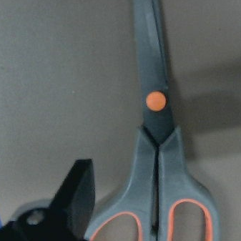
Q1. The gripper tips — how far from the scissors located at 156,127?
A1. about 2.7cm

